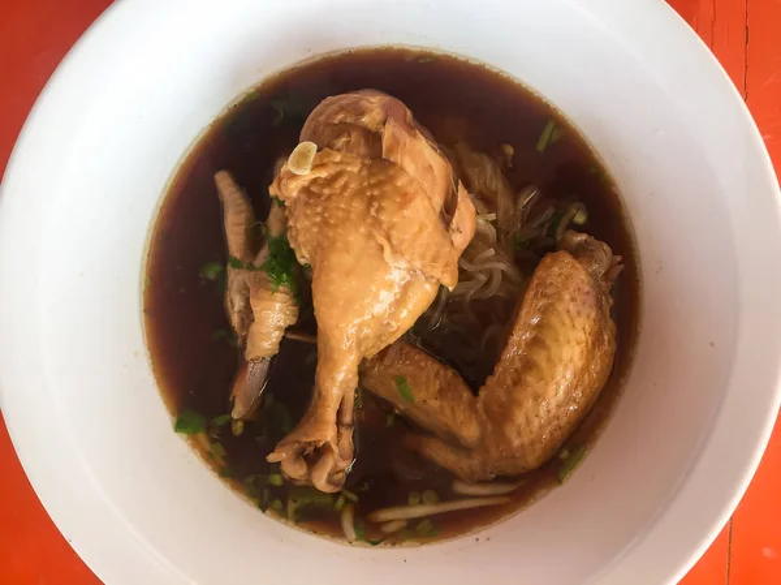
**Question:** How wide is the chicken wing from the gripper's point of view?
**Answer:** 3.0 inches

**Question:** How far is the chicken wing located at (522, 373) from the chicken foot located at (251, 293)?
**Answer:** 3.2 inches

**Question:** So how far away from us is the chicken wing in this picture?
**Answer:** 10.3 inches

